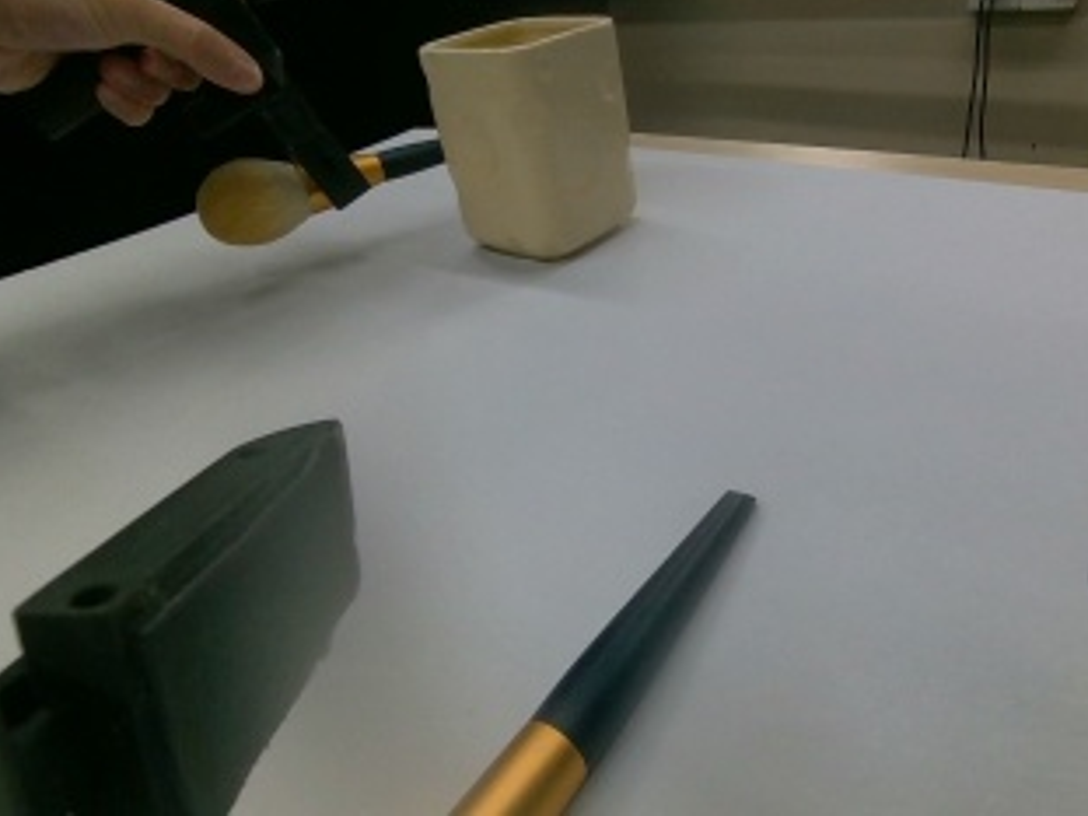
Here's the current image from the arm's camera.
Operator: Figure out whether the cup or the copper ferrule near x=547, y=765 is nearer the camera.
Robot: copper ferrule
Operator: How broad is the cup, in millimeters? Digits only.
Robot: 93
